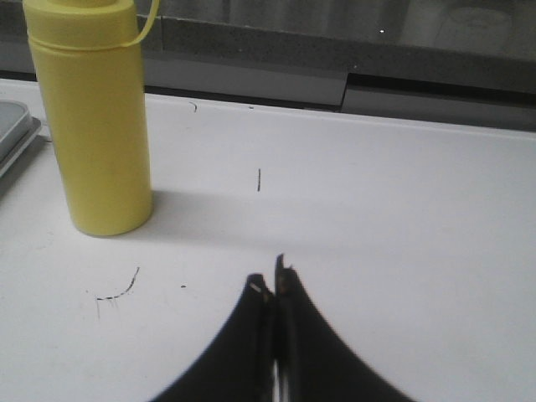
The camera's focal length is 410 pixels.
Does the bottle at (94, 116) lie on the left-hand or right-hand side of the gripper?
Answer:
Left
How far to go forward till I'm level with the bottle at (94, 116)?
Answer:
0.154 metres
